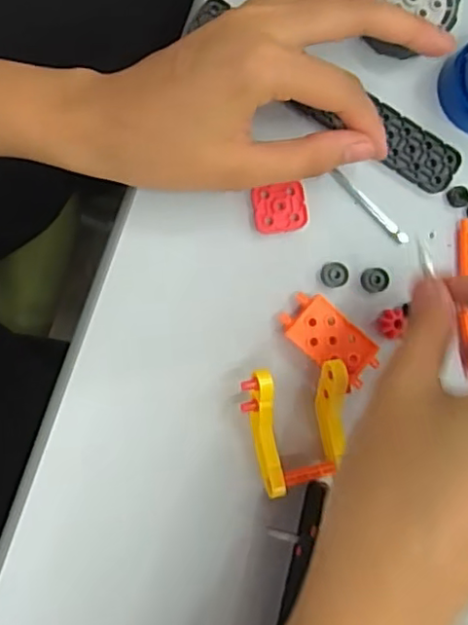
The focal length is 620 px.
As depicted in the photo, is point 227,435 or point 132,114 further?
point 227,435

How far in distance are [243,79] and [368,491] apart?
155mm

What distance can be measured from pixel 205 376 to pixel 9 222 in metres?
0.26

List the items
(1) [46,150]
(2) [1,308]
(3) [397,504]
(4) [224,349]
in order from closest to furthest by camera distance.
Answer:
(3) [397,504] → (1) [46,150] → (4) [224,349] → (2) [1,308]

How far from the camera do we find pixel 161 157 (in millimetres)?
259

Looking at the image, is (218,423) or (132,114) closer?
(132,114)

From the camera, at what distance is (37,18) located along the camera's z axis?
37.2 cm

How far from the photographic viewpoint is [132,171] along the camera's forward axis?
0.27m

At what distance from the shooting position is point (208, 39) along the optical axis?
0.24m

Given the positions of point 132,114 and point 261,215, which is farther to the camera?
point 261,215

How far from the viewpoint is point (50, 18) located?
372mm

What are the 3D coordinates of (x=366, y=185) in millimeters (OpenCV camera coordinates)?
(66, -64, 311)

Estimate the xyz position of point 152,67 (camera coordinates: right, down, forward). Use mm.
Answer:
(-35, -106, 255)

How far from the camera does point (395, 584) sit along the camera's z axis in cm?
20.5

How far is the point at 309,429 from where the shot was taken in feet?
1.00

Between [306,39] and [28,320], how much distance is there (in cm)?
40.0

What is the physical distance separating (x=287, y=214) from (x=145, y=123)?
86mm

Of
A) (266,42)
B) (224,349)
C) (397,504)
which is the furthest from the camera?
(224,349)

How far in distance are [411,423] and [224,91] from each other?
0.14 metres

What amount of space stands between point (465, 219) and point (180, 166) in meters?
0.15

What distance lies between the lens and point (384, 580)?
206 millimetres

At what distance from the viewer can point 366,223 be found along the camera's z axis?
1.028 ft

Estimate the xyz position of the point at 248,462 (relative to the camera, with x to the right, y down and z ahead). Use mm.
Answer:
(6, 69, 300)
